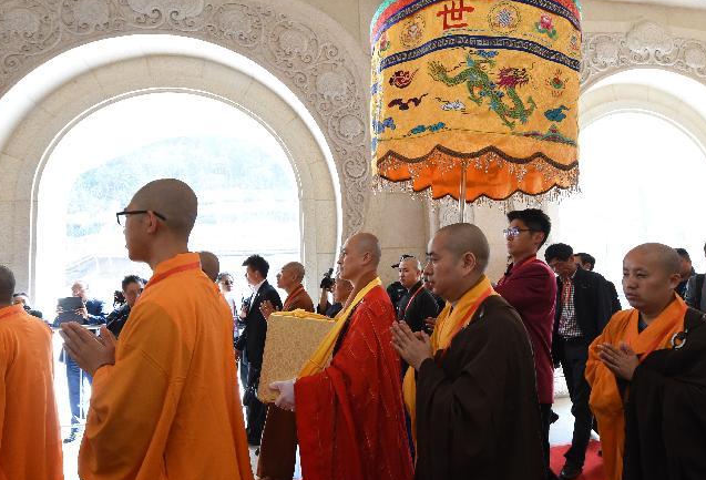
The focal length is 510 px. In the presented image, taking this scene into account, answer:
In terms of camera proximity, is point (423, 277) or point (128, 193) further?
point (128, 193)

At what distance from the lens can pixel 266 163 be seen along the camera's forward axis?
9.73m

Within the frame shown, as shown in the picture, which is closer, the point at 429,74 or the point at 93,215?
the point at 429,74

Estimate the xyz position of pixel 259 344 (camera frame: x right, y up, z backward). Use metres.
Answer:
(-0.75, -0.85, -4.16)

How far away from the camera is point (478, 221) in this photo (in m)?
5.37

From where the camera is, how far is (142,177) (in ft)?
31.5

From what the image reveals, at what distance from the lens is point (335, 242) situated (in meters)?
5.80

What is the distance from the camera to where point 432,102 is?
242 centimetres

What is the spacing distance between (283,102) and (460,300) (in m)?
4.50

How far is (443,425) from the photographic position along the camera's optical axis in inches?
65.6

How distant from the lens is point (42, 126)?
5495 millimetres

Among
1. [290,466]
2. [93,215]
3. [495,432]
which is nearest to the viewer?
[495,432]

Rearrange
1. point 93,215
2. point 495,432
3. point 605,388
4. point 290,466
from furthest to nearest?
point 93,215
point 290,466
point 605,388
point 495,432

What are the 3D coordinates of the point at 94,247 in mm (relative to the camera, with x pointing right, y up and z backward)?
(-4607, -141, -9238)

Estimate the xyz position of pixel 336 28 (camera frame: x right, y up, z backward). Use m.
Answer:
(-0.17, 2.26, -5.49)

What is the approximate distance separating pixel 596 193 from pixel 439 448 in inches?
363

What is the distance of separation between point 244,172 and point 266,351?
25.2 ft

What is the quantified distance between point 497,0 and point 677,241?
8483mm

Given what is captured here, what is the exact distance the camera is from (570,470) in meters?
3.47

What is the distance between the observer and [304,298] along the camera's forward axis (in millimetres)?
3969

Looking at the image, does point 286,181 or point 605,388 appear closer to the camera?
point 605,388

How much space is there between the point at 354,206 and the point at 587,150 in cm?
585

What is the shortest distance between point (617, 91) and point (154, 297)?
7211 mm
